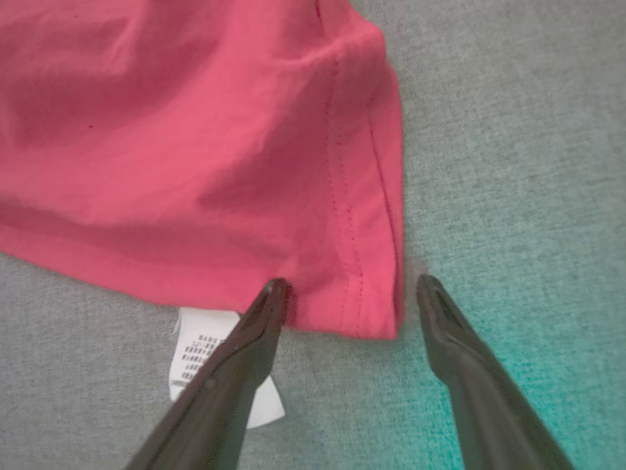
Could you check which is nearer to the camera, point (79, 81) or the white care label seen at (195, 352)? The white care label seen at (195, 352)
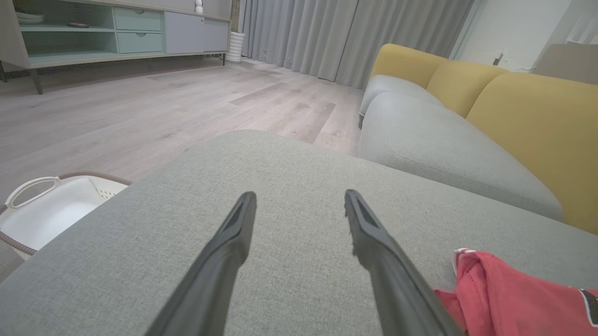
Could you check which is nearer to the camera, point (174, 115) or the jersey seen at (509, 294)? The jersey seen at (509, 294)
